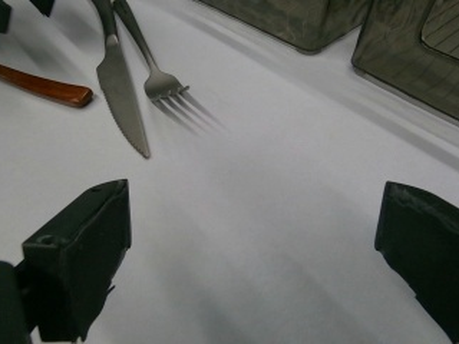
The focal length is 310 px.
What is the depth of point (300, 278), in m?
0.126
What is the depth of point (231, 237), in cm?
13.9
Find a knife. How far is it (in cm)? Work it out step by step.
Position in the image: (114, 72)
Edges: (101, 84), (129, 76)
Size in pixels = √((129 - 101)² + (84 - 76)²) = 29 px
True size ≈ 1.9 cm
Depth = focal length · true size / size in pixels = 310 · 1.9 / 29 = 20.3 cm
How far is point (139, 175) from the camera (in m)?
0.163
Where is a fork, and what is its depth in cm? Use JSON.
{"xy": [164, 88], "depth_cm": 20.2}
